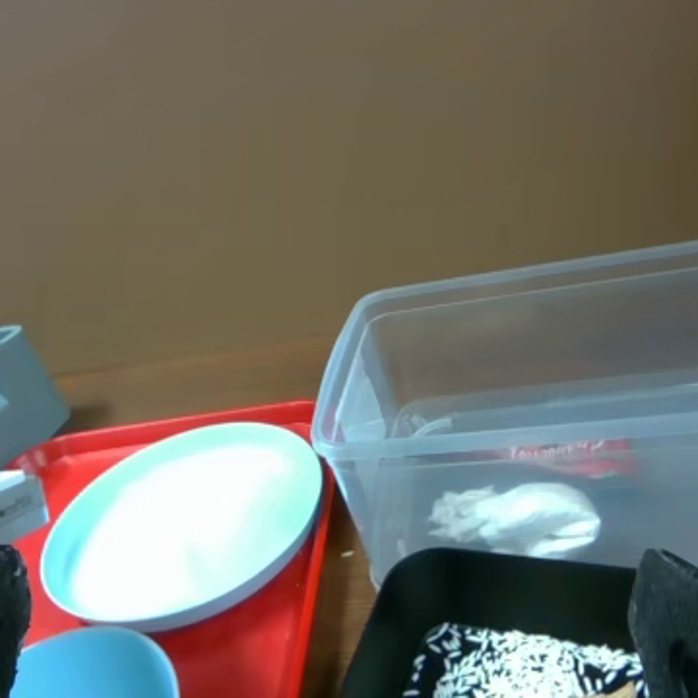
Seen from the hand camera, aiming at the pale blue bowl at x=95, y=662 calls for a shift down.
The forward offset of the pale blue bowl from the gripper's fingertips along the gripper's pointing direction is 12.4 centimetres.
The lateral offset of the pale blue bowl from the gripper fingertips is 10.6 centimetres to the left.
